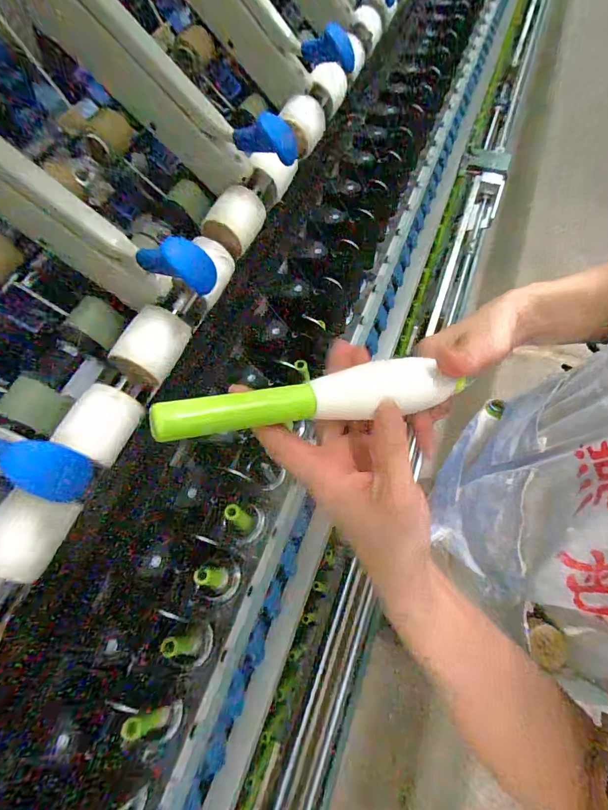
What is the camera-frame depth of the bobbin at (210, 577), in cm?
45.2
